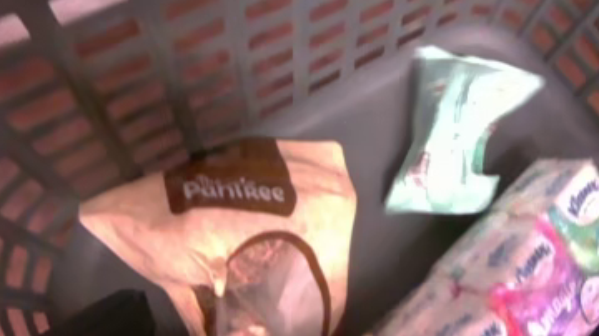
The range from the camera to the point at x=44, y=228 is 29.3 cm.
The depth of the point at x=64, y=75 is 22.9 cm.
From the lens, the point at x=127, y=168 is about 30.6 cm away.
